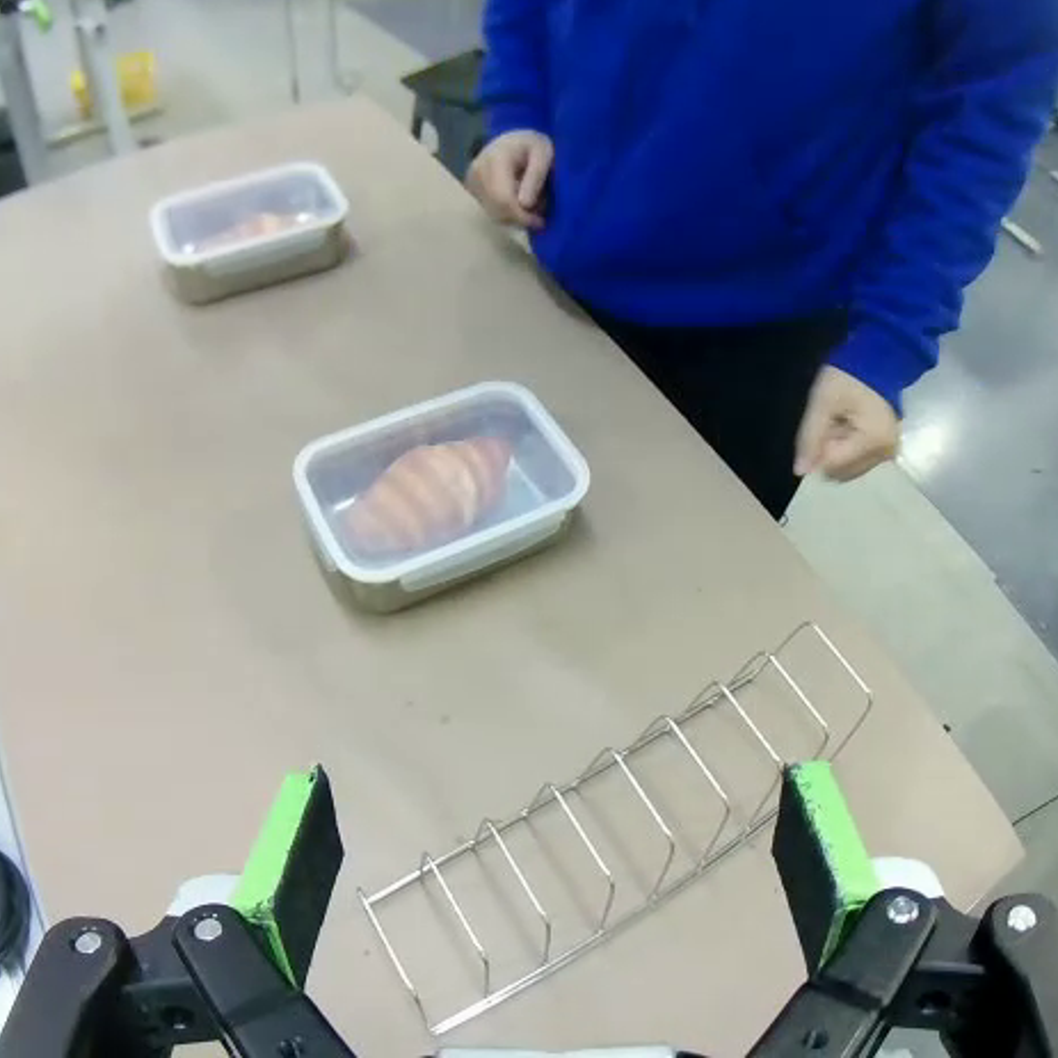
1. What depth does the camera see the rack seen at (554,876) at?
18.3 in
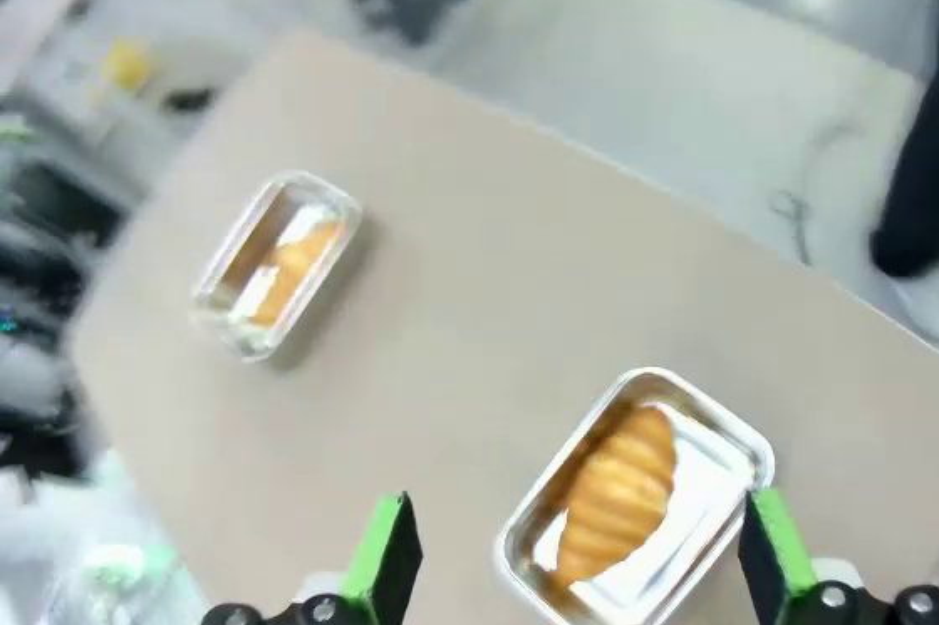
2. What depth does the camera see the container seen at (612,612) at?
16.4 in
